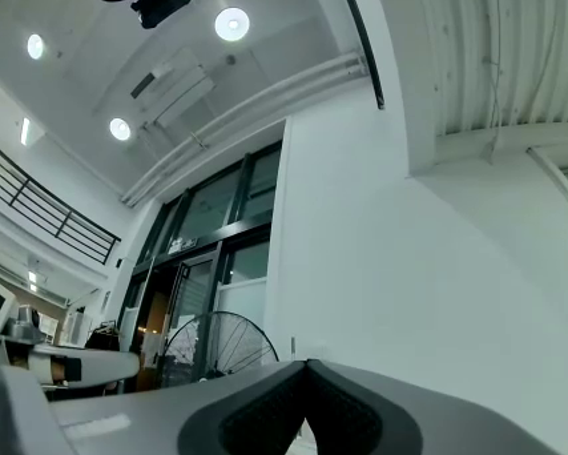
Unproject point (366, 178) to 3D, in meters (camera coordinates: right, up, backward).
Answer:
(0.643, 0.402, -1.525)

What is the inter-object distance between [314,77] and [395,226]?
9.441 feet

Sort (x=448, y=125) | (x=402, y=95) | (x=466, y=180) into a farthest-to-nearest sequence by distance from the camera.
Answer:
(x=448, y=125) > (x=466, y=180) > (x=402, y=95)

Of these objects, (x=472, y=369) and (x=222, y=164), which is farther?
(x=222, y=164)

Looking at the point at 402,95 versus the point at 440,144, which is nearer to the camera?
the point at 402,95

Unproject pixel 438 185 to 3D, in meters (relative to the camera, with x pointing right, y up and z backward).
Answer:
(1.052, 0.333, -1.175)

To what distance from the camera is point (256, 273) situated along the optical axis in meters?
2.069

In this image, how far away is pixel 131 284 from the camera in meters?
3.435

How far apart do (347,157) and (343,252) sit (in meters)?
1.012

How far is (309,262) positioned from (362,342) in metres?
0.620

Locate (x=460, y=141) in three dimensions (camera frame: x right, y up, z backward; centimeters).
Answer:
(131.1, 72.5, -118.2)

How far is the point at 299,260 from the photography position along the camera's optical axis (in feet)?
4.513

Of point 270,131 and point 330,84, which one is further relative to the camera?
point 270,131

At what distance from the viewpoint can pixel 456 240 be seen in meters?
0.909

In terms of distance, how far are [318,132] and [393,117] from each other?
1.176 m

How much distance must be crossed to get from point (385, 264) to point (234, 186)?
2.873 meters

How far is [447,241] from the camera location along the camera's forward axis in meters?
0.934

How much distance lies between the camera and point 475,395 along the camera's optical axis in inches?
17.41

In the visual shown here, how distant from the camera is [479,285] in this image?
712 millimetres

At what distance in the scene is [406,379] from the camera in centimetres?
64.9

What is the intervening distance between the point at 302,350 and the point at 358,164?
152.9 centimetres

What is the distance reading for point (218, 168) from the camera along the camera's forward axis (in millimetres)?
3957

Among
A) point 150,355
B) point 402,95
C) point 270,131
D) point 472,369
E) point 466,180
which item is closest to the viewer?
point 472,369
